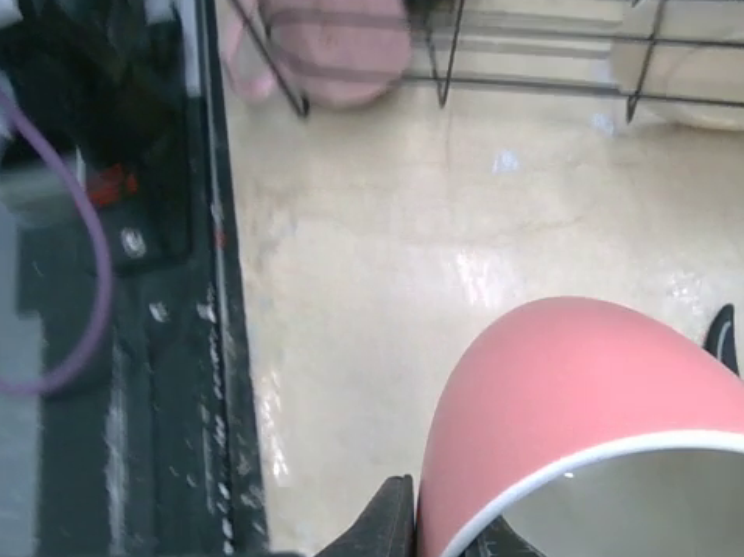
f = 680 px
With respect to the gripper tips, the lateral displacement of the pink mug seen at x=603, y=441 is 24 mm right.
